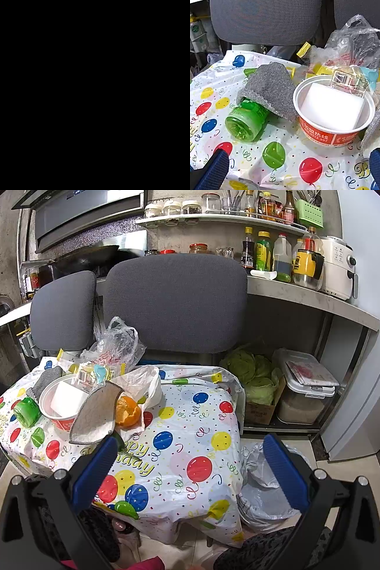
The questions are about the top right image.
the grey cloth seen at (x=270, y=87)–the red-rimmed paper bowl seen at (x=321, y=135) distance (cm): 15.9
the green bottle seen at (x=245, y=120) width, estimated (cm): 6.8
